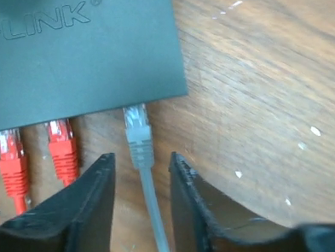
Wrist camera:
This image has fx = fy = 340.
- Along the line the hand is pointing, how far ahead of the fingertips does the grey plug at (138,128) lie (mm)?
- 25 mm
